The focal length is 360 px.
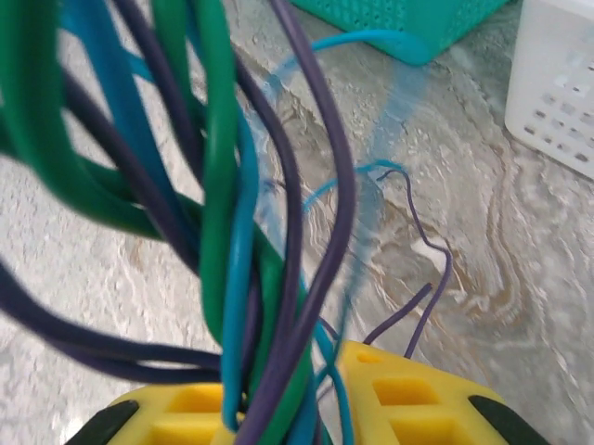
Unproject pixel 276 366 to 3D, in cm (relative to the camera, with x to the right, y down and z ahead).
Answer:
(-0.3, 2.1, 5.4)

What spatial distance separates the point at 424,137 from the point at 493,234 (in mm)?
79

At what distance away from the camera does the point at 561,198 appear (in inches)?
8.39

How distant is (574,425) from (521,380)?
0.024 meters

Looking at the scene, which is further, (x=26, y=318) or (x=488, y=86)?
(x=488, y=86)

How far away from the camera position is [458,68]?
277 mm

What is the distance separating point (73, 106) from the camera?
0.141ft

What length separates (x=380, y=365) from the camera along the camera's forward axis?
0.249 ft

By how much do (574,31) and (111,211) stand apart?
0.187m

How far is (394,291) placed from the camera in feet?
0.620

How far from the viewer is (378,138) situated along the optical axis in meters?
0.244

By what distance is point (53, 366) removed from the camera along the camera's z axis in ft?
0.579

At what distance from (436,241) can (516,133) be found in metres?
0.093

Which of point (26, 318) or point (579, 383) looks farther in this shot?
point (579, 383)

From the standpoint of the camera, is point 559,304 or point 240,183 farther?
point 559,304

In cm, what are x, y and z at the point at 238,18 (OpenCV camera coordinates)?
(-5.4, -18.6, 32.6)

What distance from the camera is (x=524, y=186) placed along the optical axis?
0.218 metres
